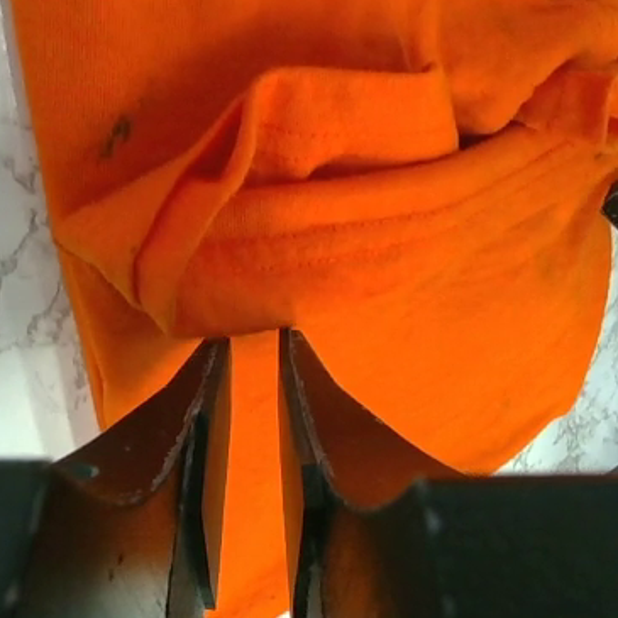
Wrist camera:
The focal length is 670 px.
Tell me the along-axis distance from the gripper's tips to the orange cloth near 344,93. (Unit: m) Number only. 0.043
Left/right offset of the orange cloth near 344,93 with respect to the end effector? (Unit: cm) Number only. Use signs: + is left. -2.1
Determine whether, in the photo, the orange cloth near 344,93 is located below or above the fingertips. above
